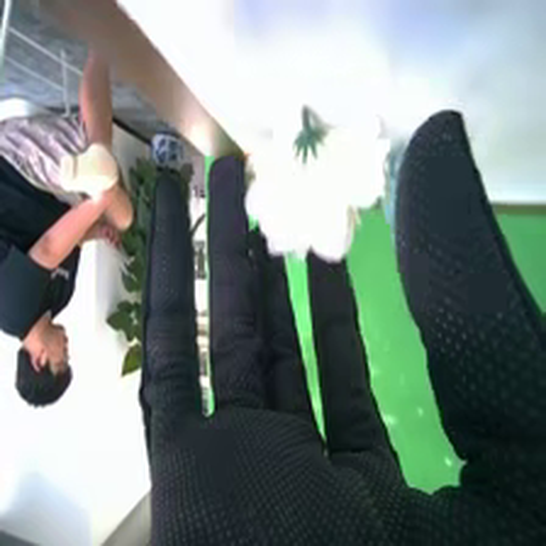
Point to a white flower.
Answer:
(305, 196)

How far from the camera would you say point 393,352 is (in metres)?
1.068

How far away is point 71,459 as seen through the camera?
2428 mm

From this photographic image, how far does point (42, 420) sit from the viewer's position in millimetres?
2453

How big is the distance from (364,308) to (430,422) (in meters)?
0.339

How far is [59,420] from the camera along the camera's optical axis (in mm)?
2438

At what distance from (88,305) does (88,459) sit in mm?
765

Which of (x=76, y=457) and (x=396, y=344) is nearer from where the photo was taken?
(x=396, y=344)

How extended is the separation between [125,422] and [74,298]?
36.08 inches

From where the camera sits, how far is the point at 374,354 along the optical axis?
1.084 m

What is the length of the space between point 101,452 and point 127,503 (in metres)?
0.541

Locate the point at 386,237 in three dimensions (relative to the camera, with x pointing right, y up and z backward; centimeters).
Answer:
(43.7, 7.5, -108.5)

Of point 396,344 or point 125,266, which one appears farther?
point 125,266

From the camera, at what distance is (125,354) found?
2.778m

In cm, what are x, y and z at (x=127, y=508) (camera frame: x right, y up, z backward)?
(-154.9, -139.9, -286.2)

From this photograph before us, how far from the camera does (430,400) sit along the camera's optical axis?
1.036 meters

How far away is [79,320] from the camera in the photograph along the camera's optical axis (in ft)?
7.698
